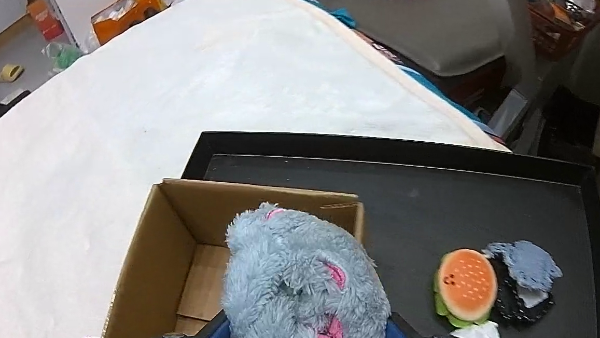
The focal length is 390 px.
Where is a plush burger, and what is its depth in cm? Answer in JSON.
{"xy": [465, 285], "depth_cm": 27.8}
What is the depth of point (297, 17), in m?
0.524
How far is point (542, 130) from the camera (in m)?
0.611
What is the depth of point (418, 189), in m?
0.355
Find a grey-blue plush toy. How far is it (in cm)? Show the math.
Position in the image: (305, 313)
Edges: (226, 317), (390, 310)
Size in pixels = √((390 - 226)² + (317 - 310)²) = 164 px
Physical size ≈ 5.4 cm
Depth = focal length · physical size / size in pixels = 390 · 5.4 / 164 = 12.8 cm
